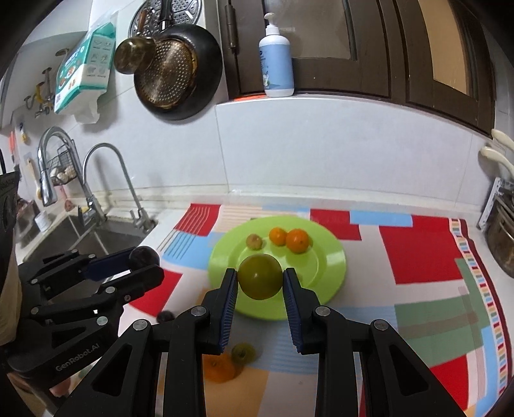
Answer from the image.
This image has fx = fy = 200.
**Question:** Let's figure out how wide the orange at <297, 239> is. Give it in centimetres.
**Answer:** 3.8

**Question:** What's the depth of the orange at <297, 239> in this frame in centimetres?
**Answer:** 31.0

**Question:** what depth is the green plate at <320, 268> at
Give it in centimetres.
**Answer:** 28.8

